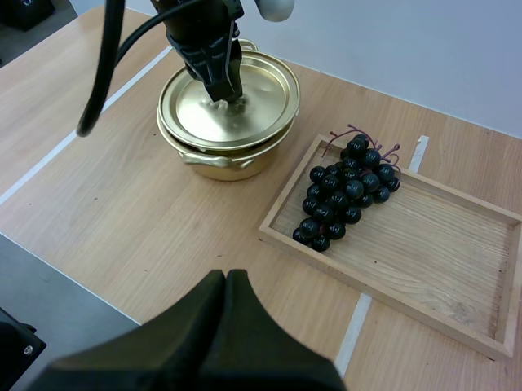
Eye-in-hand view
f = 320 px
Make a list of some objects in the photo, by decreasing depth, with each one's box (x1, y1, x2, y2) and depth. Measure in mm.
1. gold metal pot: [157, 116, 294, 181], 354 mm
2. black grape bunch: [293, 125, 400, 252], 352 mm
3. wooden tray: [260, 136, 522, 359], 346 mm

